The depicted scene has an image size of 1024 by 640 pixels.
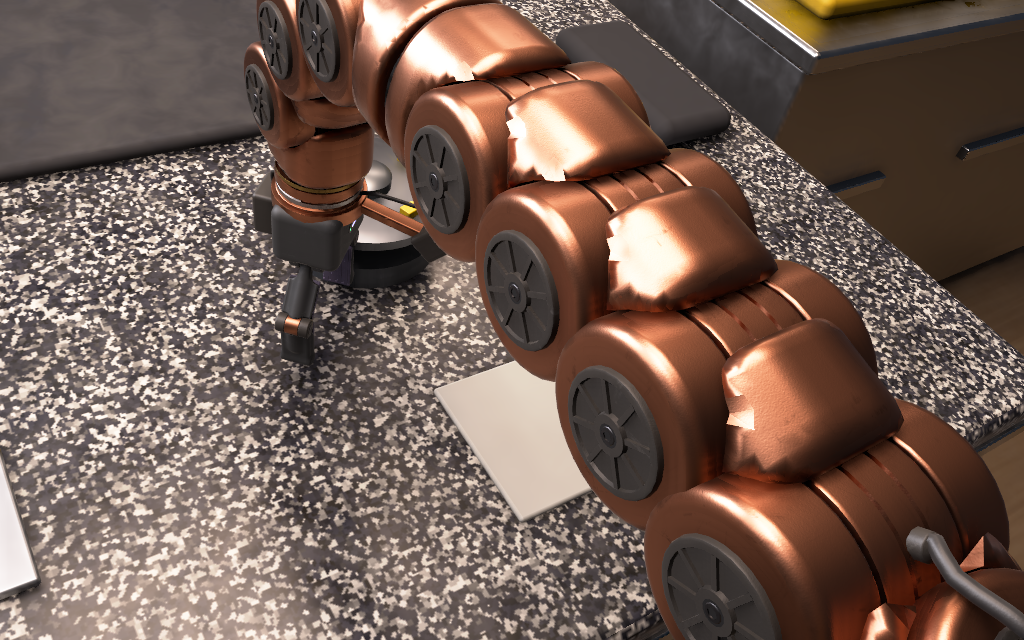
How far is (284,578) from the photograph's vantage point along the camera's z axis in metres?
0.624

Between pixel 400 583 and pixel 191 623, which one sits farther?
pixel 400 583

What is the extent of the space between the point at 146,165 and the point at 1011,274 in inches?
98.36

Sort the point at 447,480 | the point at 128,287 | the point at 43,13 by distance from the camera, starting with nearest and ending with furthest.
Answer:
the point at 447,480 < the point at 128,287 < the point at 43,13

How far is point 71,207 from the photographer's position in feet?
2.727

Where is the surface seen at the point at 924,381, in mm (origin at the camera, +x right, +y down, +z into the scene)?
(401, 60, 886)

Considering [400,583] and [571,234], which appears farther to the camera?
[400,583]

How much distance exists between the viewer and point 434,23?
41.1 centimetres

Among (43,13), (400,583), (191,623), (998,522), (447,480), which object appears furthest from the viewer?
(43,13)

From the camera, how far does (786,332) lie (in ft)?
1.033

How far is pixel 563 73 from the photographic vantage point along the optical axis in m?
0.405

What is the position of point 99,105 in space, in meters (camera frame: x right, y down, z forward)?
(-0.413, -0.215, 0.912)

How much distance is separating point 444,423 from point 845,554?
19.16 inches

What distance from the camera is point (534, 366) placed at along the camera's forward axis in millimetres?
372

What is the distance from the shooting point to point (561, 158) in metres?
0.355

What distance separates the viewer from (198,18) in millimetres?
1056

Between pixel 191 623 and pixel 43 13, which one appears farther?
pixel 43 13

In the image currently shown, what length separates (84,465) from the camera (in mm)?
654

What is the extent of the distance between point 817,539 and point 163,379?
574 mm

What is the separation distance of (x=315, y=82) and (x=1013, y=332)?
242.9cm

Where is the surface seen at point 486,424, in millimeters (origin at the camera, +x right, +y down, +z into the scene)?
(-21, 85, 741)

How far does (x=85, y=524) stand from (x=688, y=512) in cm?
48.0

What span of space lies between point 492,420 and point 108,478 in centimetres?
29.0
